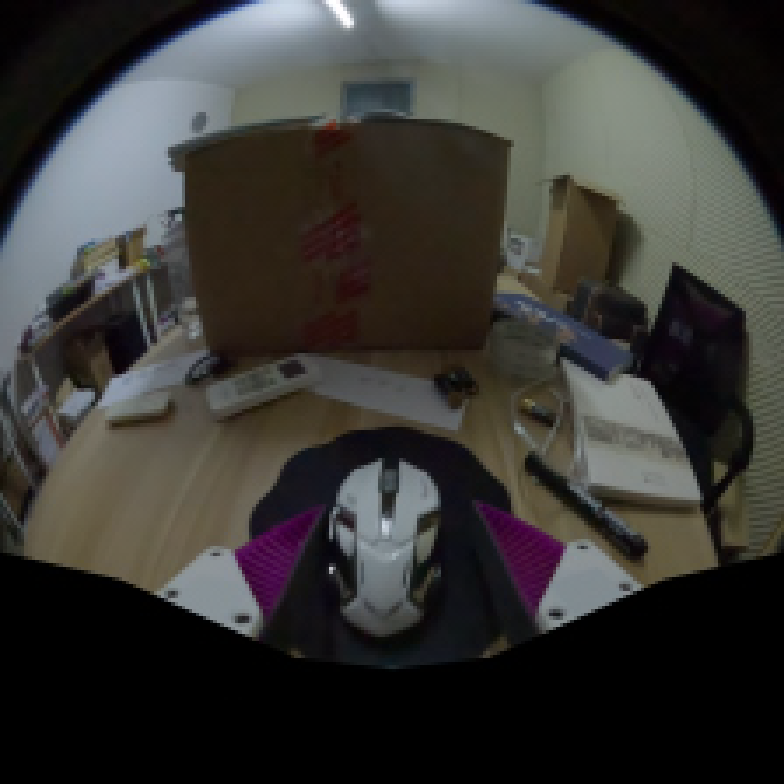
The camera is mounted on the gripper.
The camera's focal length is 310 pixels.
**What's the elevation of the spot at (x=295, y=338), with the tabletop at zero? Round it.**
around 2 centimetres

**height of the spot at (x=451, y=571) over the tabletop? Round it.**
around 0 centimetres

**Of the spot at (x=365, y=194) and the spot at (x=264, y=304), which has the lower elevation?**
the spot at (x=264, y=304)

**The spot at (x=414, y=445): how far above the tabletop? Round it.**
around 0 centimetres

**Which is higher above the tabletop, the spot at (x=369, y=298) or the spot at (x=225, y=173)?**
the spot at (x=225, y=173)

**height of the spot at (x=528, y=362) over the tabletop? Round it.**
around 2 centimetres

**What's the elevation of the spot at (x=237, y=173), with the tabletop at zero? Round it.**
around 26 centimetres

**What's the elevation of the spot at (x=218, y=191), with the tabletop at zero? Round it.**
around 24 centimetres

